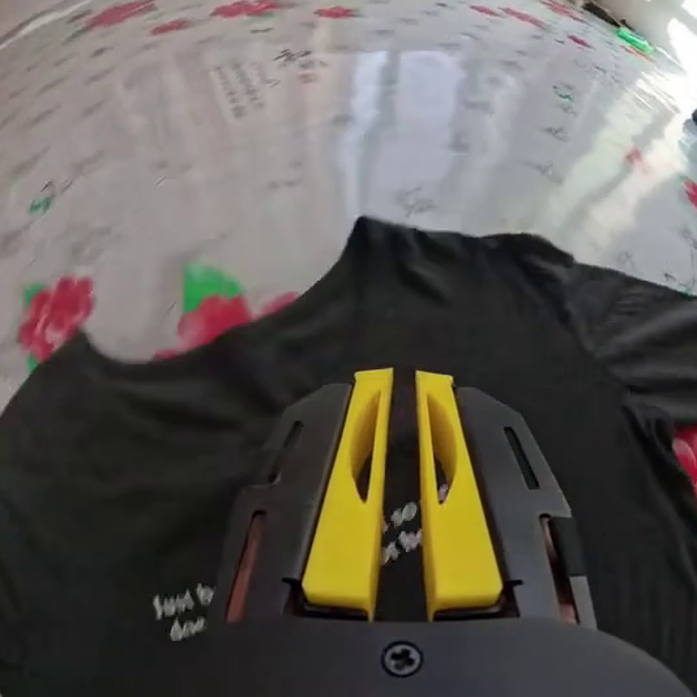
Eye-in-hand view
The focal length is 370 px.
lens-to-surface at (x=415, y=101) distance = 42.6 centimeters.
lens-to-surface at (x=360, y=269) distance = 29.6 centimeters.
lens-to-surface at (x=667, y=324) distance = 29.5 centimeters.
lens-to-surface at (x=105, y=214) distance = 31.7 centimeters.
